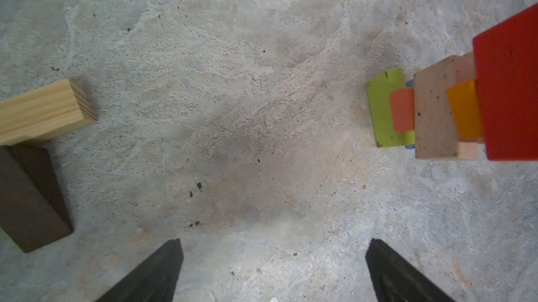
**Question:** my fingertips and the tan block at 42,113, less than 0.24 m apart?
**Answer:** Yes.

